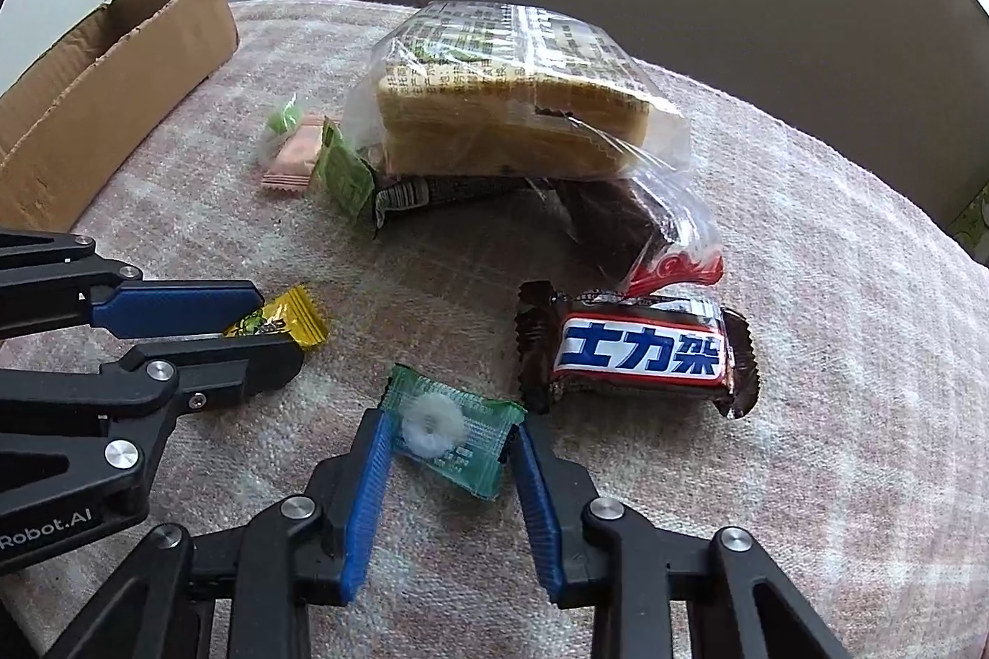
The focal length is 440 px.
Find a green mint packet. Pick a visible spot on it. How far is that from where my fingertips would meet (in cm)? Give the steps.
Where the fingertips would meet: pixel (449, 434), depth ≈ 12.9 cm
Green mint packet: pixel (472, 463), depth ≈ 11.3 cm
Forward = object depth − fingertip depth = 11.3 − 12.9 = -1.6 cm
Right of the fingertips ≈ 0.6 cm
Down from the fingertips ≈ 0.4 cm
Total distance = √(forward² + right² + down²) = √((-1.6)² + 0.6² + 0.4²) = 1.8 cm
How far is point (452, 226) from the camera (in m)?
0.157
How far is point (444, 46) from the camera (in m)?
0.113
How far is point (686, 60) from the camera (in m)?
0.479
